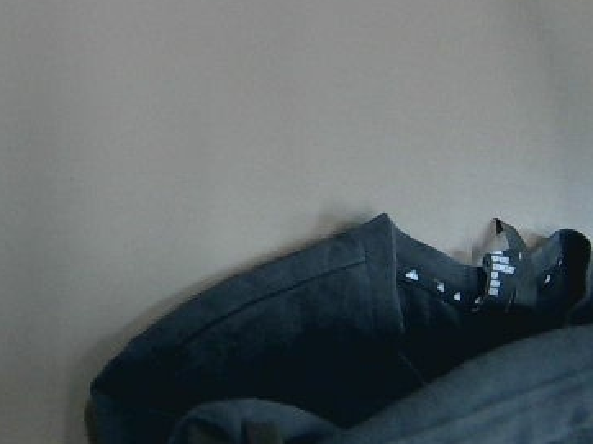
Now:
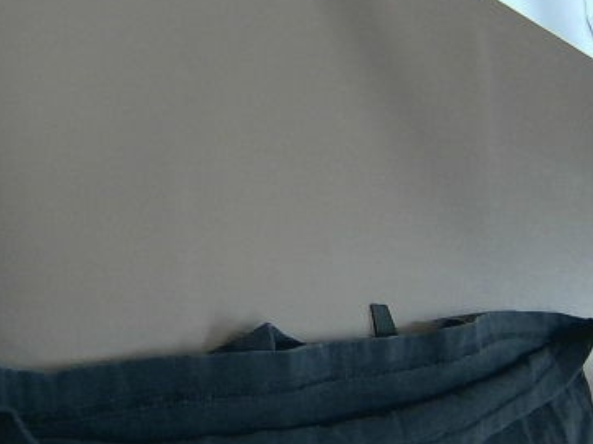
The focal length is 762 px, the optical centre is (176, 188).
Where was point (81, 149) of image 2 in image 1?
[194, 6]
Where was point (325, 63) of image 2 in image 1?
out of view
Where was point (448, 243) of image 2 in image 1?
[566, 149]
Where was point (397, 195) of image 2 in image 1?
[517, 93]
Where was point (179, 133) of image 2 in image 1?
out of view
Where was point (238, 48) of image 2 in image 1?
out of view
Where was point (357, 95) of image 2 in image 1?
out of view
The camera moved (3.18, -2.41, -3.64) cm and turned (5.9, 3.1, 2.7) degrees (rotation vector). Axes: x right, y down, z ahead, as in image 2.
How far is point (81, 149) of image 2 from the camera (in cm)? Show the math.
Same point in image 1: (194, 6)
Lens distortion: small
With the camera's turn undone = (194, 6) rotated by (-5.9, -3.1, -2.7) degrees = (146, 87)
Parallax in x = 146 - 81 = 65 px
Pixels from centre = 146 - 176 = -30 px
Depth = (focal length * move right - pixels from centre * move ahead) / parallax = (762 * 3.18 - (-30) * (-3.64)) / 65 = (2423.16 - 109.2) / 65 = 2313.96 / 65 = 35.6 cm
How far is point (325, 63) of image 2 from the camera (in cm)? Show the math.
Same point in image 1: out of view, so can't triangulate
Depth ~ 51.4 cm
